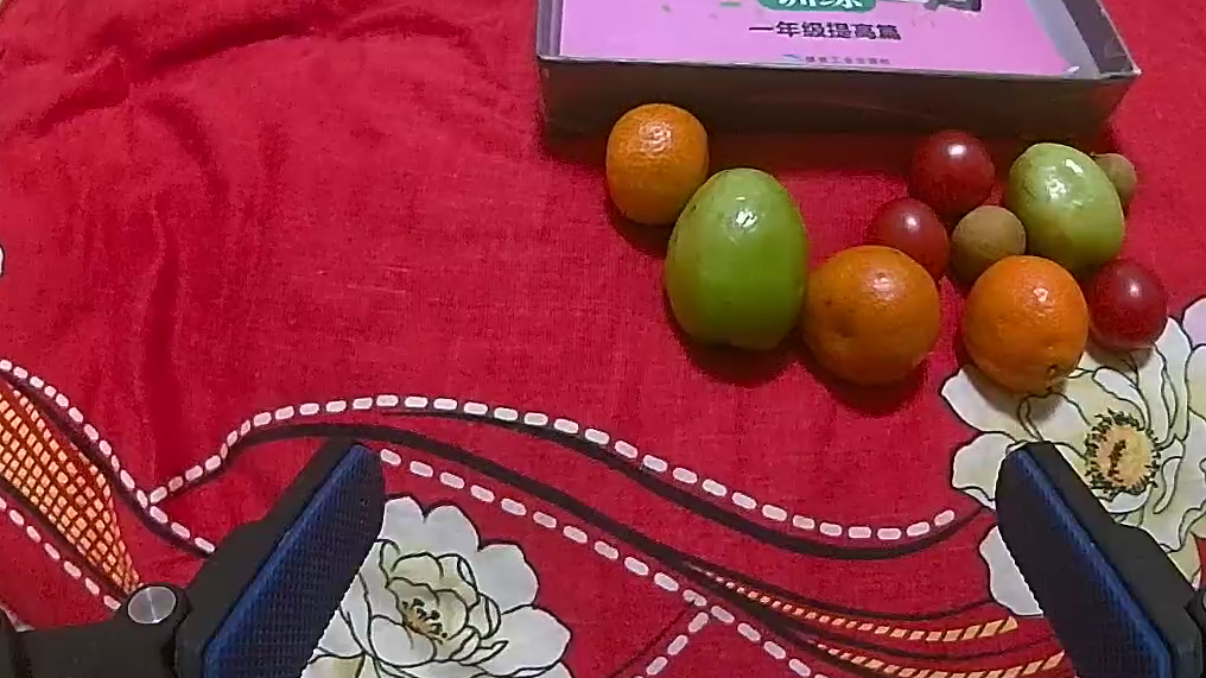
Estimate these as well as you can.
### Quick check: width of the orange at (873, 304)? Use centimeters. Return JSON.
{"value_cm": 4.0}

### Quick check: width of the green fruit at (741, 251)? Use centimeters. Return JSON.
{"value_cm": 4.0}

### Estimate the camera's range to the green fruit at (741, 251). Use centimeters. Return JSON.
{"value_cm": 20.3}

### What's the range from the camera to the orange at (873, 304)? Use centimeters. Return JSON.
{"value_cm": 20.2}

